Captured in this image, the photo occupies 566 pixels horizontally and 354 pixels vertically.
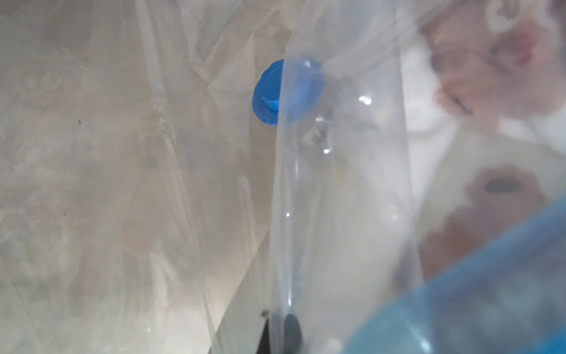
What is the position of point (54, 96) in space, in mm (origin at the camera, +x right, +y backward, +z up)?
(-173, -236, 58)

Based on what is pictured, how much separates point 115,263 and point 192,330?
82mm

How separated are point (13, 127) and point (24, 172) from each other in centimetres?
3.2

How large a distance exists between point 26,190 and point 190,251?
125 millimetres

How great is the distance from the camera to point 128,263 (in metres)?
0.255

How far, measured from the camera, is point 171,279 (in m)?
0.266

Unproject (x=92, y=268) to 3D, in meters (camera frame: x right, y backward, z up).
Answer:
(-0.147, -0.247, -0.065)

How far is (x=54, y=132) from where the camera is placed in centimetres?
23.7

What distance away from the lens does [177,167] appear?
26.6cm

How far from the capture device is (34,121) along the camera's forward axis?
0.762 ft

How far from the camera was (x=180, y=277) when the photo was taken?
0.268 metres

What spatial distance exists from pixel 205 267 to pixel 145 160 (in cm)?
9.8

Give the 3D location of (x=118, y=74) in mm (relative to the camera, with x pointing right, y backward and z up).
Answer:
(-133, -251, 79)

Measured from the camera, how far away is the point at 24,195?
23.1 cm

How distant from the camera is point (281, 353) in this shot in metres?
0.079

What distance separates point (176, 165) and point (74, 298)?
119mm

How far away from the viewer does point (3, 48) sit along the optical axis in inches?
8.87

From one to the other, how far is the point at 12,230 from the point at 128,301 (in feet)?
0.310
